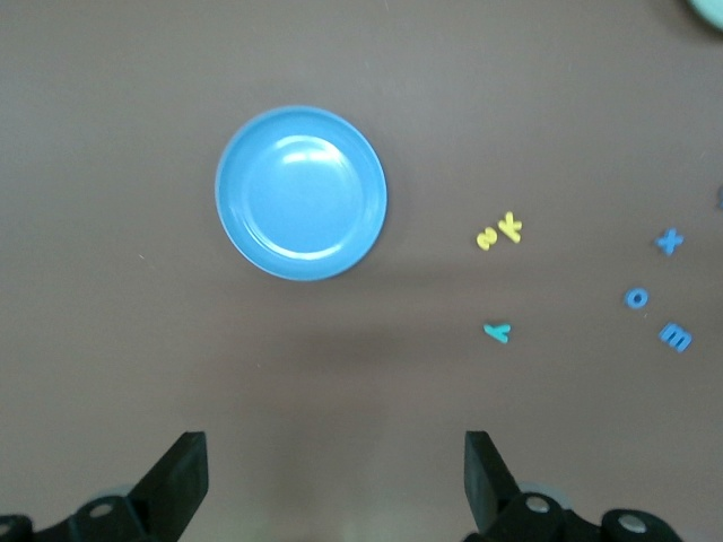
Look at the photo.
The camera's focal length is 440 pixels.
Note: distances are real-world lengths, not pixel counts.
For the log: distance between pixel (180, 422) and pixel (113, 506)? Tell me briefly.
I'd say 0.552 m.
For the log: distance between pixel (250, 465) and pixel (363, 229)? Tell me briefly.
I'd say 0.371 m.
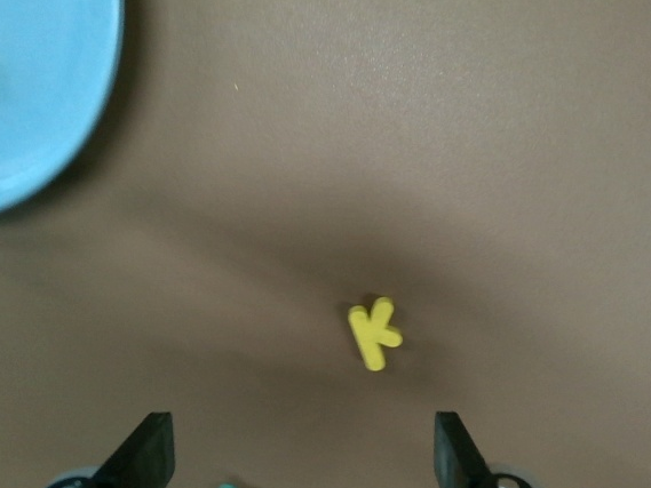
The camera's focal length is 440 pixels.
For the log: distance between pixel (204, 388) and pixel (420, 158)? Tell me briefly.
I'd say 0.164 m.
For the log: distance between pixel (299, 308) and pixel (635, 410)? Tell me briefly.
I'd say 0.179 m.
